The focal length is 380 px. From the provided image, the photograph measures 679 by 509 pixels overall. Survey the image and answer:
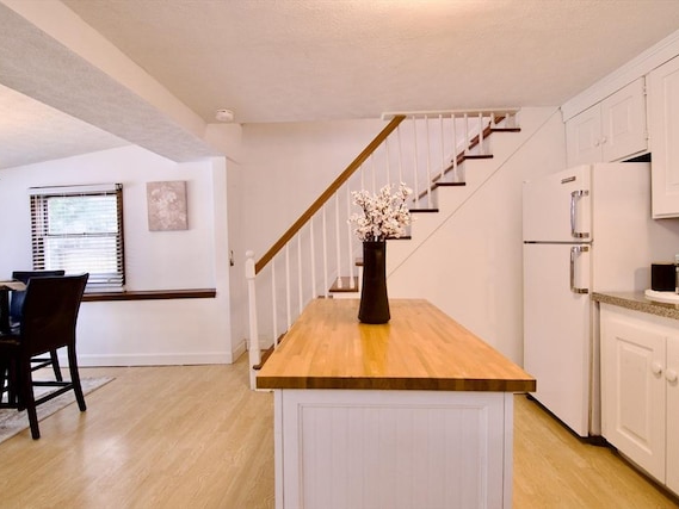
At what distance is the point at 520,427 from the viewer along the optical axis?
2.48 m

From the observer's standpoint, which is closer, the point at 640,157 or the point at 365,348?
the point at 365,348

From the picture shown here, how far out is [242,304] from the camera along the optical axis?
410cm

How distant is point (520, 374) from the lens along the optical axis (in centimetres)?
100

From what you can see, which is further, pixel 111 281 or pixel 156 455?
pixel 111 281

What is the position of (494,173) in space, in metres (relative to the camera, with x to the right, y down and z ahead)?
(1.25, -0.66, 3.07)

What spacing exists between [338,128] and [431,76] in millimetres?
1822

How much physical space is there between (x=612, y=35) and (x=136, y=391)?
13.3 feet

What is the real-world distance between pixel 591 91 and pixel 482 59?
1009mm

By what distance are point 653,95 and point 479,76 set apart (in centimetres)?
94

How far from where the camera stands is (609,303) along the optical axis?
6.83 ft

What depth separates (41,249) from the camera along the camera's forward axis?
394 centimetres

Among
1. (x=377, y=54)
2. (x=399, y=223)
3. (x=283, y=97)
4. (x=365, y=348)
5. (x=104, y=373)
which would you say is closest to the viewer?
(x=365, y=348)

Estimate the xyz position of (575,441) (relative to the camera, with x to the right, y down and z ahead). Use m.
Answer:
(1.42, 1.13, 2.29)

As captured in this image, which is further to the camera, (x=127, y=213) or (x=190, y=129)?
(x=127, y=213)

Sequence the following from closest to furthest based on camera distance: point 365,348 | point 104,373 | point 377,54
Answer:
1. point 365,348
2. point 377,54
3. point 104,373

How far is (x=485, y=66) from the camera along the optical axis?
90.5 inches

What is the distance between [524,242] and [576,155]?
773mm

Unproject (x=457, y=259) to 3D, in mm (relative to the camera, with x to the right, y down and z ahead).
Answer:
(966, 39, 3099)

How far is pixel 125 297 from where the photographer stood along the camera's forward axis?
3.72m

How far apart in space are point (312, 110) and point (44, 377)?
11.6 ft

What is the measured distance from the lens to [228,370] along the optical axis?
3.61 meters

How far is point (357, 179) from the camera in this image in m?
3.93
